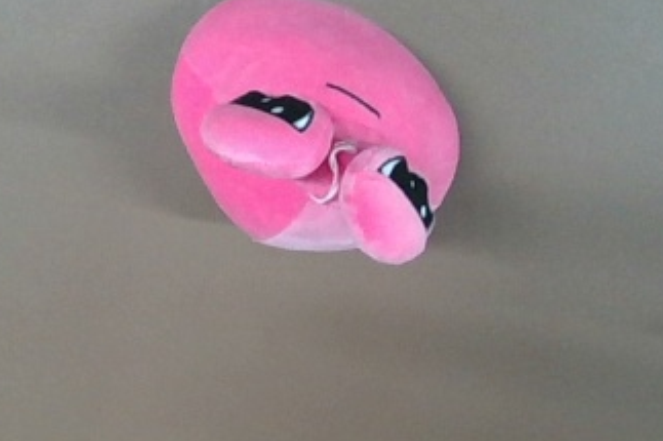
the pink toy located at (317, 128) real width (centimetres):
17.5
distance camera to the pink toy located at (317, 128) (centimetres):
37.7
